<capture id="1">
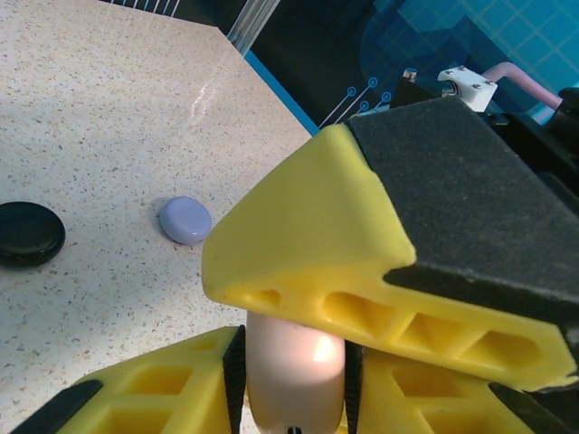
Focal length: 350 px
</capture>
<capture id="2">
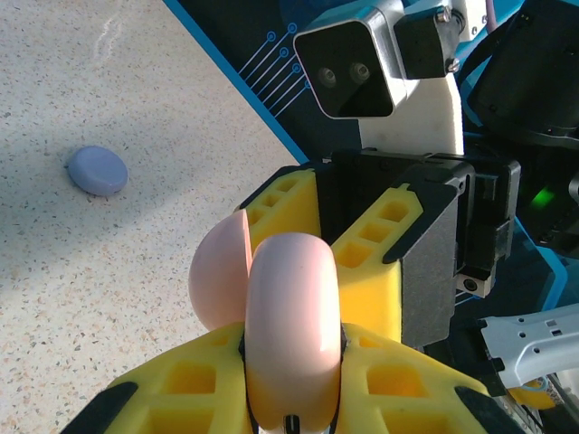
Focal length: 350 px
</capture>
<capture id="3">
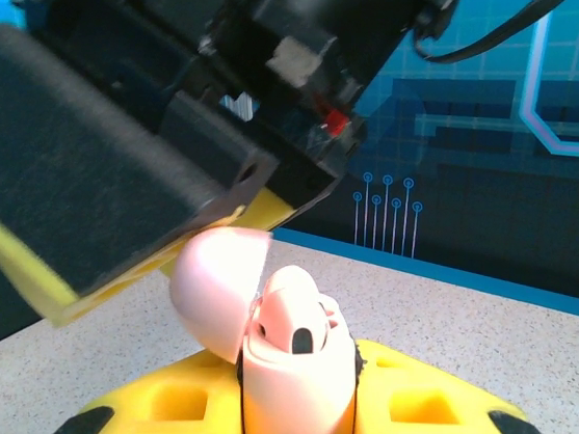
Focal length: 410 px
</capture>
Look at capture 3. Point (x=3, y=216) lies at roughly 3 inches from the camera.
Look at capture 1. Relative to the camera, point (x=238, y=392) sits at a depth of 3 inches.
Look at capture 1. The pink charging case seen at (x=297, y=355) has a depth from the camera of 3 inches.
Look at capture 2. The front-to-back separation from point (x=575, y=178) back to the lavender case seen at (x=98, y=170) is 5 inches.
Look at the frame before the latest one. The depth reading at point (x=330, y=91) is 6 inches.
